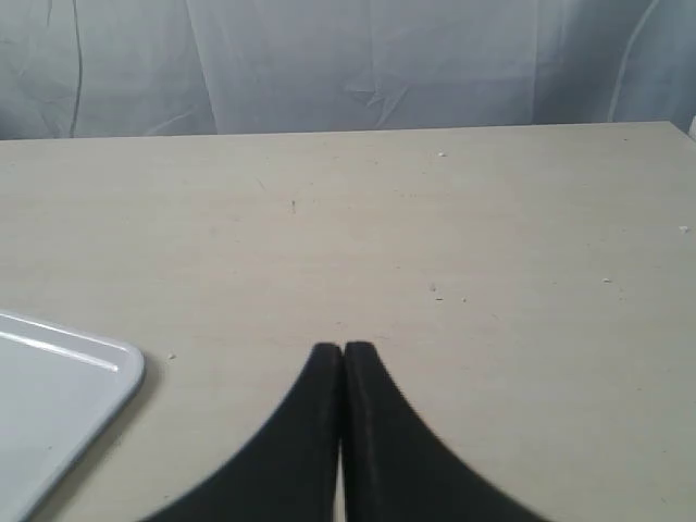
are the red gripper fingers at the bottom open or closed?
The fingers are black rather than red, and they look closed or nearly so.
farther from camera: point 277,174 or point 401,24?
point 401,24
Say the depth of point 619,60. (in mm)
764 millimeters
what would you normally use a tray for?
It's normally used for holding or carrying items.
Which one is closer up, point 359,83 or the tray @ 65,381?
the tray @ 65,381
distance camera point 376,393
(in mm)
92 millimeters
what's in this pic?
A mostly bare, pale wood tabletop with a few specks on it, part of a light tray at the left, dark gripper fingers at the bottom and a grey sheet behind the table.
